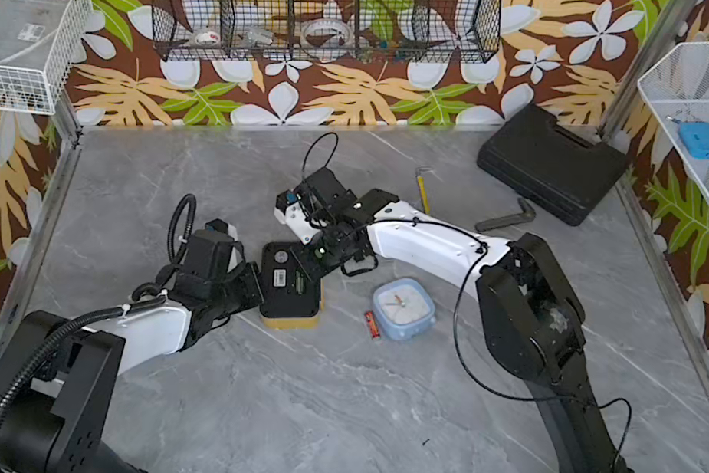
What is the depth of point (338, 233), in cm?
74.1
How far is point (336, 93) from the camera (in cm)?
119.8
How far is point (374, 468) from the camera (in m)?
0.809
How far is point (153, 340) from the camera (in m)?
0.606
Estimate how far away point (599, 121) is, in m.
1.251
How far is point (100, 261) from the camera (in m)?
1.021
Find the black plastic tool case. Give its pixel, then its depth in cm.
(569, 172), 110.4 cm
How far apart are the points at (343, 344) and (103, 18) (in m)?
0.734
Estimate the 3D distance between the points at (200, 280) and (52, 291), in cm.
39.6
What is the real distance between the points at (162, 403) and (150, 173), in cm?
46.9
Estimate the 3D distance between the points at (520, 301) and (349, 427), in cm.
40.2
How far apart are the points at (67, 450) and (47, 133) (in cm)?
88.3
